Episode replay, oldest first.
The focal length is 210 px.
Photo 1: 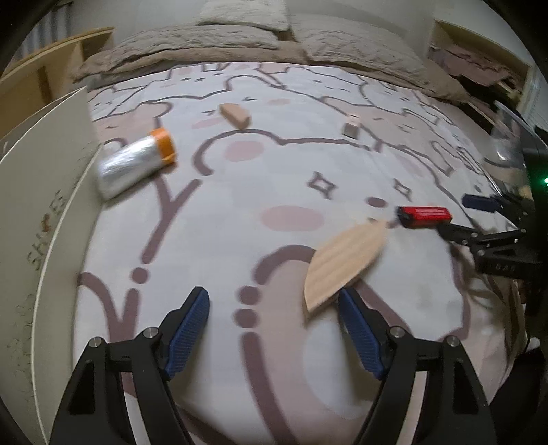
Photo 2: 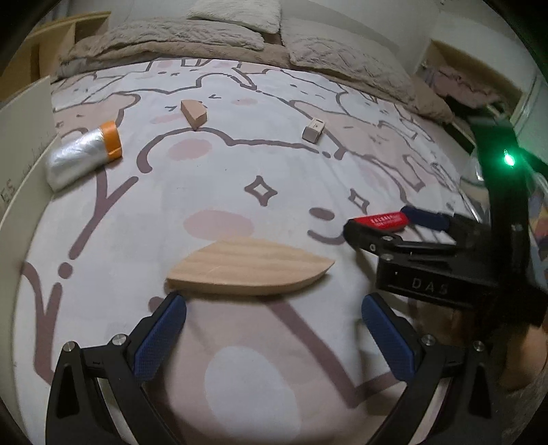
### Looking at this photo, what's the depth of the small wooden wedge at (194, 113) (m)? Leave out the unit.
0.220

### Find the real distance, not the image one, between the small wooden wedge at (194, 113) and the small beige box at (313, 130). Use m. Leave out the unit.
0.153

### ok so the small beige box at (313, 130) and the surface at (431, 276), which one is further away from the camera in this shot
small beige box at (313, 130)

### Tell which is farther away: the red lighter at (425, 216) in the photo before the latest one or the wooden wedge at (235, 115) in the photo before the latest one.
wooden wedge

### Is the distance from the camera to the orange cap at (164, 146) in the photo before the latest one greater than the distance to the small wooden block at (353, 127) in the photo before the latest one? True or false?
false

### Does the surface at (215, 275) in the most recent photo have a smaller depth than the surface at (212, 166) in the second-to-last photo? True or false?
true

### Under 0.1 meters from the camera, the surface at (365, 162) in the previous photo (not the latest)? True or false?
false

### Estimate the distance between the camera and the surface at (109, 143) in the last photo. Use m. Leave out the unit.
0.141

